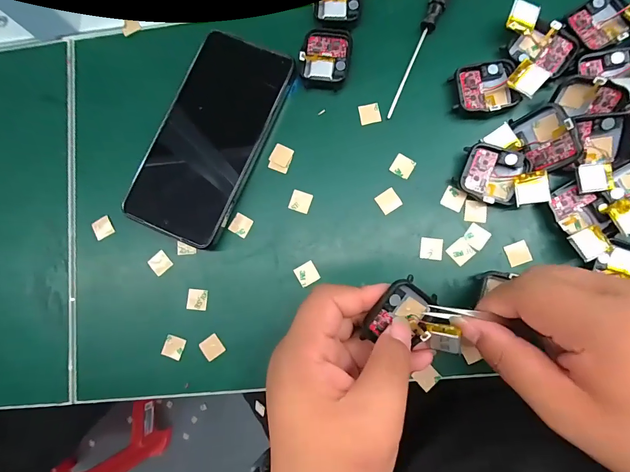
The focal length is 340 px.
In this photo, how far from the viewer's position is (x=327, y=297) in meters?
0.19

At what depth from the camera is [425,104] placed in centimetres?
25.8

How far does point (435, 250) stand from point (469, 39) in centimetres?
16.3

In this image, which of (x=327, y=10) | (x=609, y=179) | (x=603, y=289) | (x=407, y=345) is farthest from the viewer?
(x=327, y=10)

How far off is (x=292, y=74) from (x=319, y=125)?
0.04 m

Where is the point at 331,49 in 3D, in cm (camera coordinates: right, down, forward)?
(1.3, -14.3, 26.3)

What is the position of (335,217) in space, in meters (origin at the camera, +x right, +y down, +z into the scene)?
(0.015, -0.014, 0.257)

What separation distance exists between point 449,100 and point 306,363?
213 mm

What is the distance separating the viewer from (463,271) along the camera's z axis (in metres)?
0.24

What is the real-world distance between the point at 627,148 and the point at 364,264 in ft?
0.64

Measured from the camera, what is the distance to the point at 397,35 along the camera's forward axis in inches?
10.39

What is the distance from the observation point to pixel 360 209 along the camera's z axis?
0.26 m

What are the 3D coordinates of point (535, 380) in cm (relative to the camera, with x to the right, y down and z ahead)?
(11.2, 7.3, 17.4)

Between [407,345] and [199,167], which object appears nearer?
[407,345]

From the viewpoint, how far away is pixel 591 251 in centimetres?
22.5

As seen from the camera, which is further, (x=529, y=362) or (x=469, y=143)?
(x=469, y=143)

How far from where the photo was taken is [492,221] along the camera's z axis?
0.25 meters

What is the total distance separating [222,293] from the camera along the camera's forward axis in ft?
0.85

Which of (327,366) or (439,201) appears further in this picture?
(439,201)

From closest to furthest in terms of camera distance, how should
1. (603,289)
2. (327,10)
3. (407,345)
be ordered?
(603,289) < (407,345) < (327,10)

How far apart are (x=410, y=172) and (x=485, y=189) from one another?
53mm

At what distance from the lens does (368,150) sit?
261mm

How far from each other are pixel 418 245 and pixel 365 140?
0.293 ft
